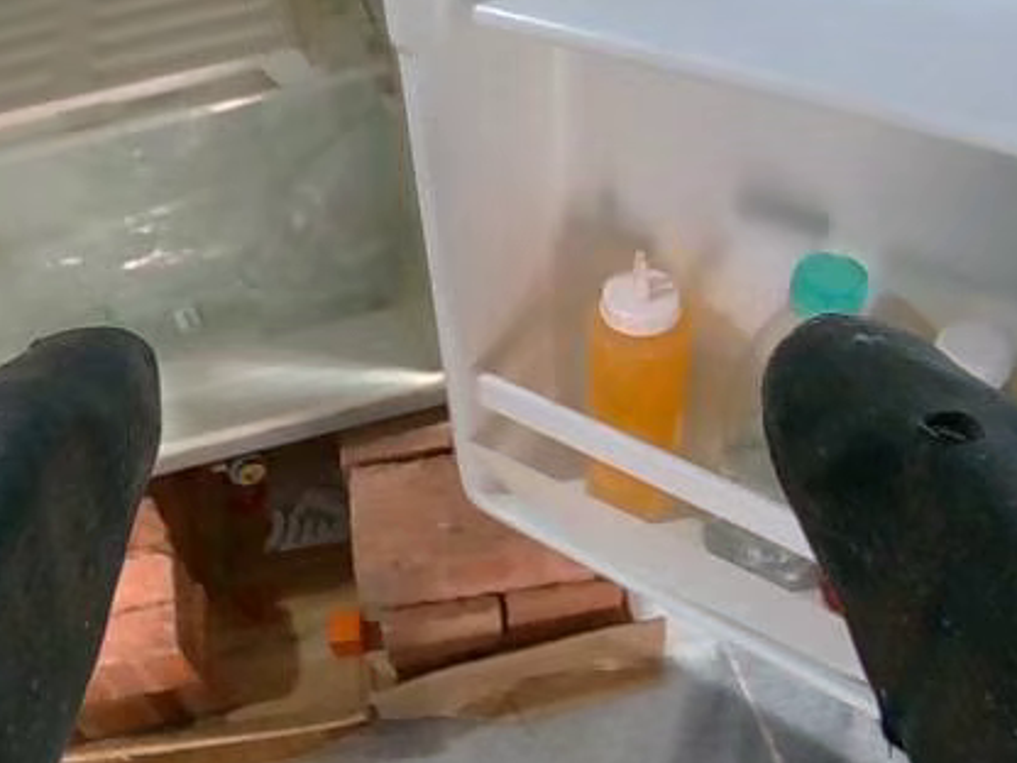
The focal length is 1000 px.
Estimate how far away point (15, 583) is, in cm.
6.5
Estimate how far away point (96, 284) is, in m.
0.735
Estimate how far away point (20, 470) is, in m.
0.069
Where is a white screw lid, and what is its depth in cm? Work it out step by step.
Location: (639, 302)
Endpoints: (613, 330), (668, 274)
Apparent span = √((668 - 613)² + (330 - 274)²) = 78 px
True span ≈ 3.8 cm
Depth = focal length · true span / apparent span = 1000 · 3.8 / 78 = 48.7 cm
